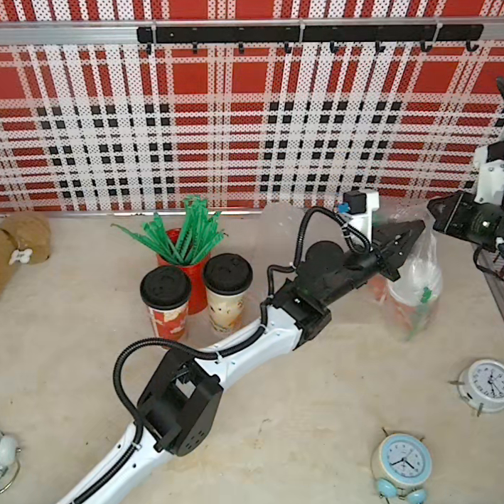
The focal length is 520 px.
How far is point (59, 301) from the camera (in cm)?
108.7
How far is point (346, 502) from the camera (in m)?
0.83
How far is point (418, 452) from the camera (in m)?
0.83
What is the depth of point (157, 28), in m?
0.89
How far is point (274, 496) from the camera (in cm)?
84.1
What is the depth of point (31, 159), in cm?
115.1
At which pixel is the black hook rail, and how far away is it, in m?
(229, 33), 0.899 m
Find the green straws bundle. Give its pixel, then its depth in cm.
(201, 229), 97.4 cm
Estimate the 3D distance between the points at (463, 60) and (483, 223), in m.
0.44
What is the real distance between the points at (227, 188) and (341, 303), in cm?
52.1
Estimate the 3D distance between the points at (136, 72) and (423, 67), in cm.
54.7
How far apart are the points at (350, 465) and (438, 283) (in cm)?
33.5
